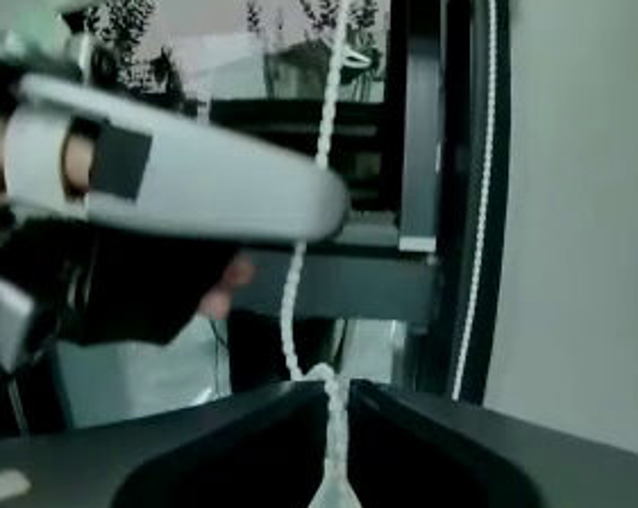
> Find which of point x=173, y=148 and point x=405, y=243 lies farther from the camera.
point x=405, y=243
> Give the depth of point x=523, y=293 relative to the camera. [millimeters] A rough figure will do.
220
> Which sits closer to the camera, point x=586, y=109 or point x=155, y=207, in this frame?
point x=155, y=207
